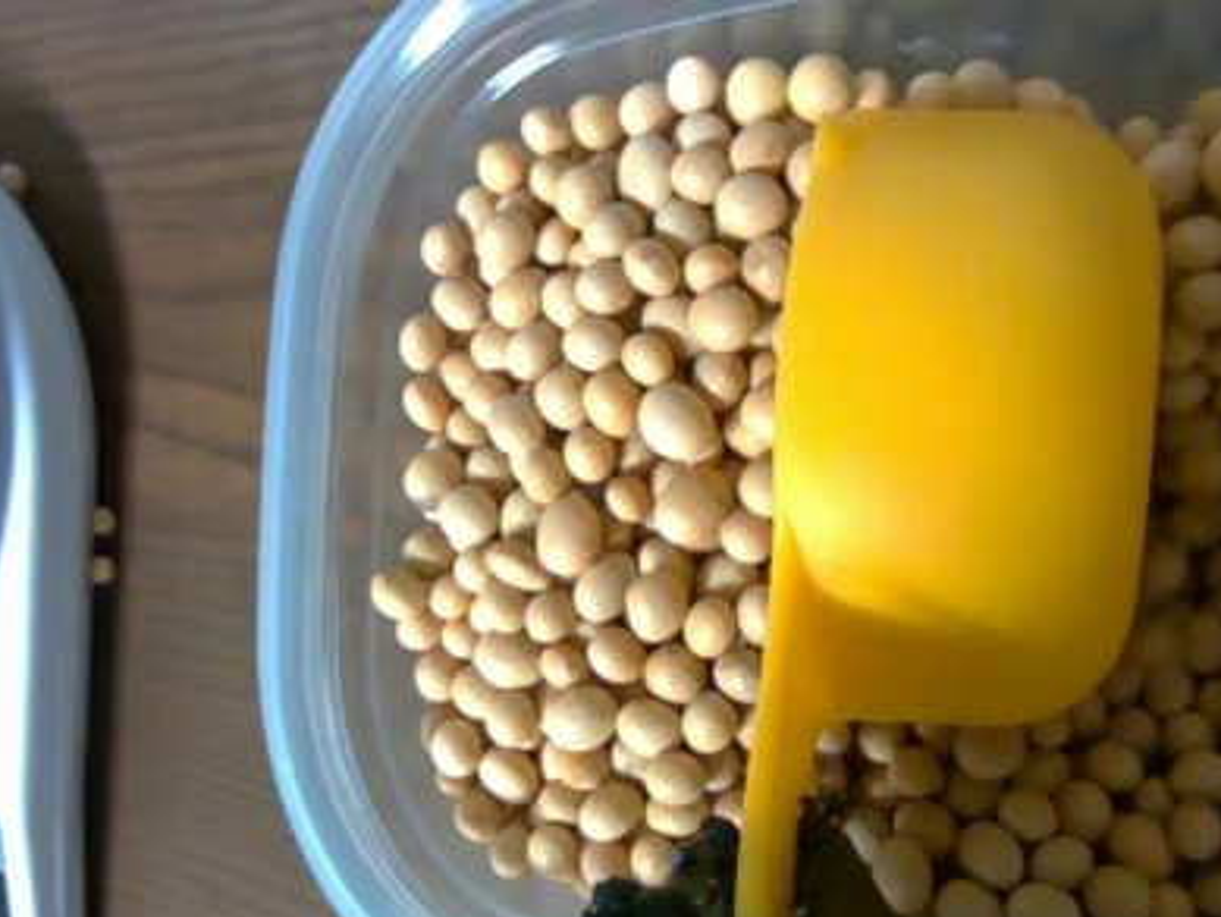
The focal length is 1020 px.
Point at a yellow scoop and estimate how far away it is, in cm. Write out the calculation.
Pixel: (968, 394)
Opposite edges: (775, 585), (1131, 614)
Size in the image = √((1131 − 775)² + (614 − 585)²) = 357 px
Actual size ≈ 3.1 cm
Distance from the camera = focal length × actual size ÷ size in the image = 1020 × 3.1 ÷ 357 = 8.9 cm
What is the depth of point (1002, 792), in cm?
10.8
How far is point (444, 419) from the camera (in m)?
0.12
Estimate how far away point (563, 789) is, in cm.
11.9
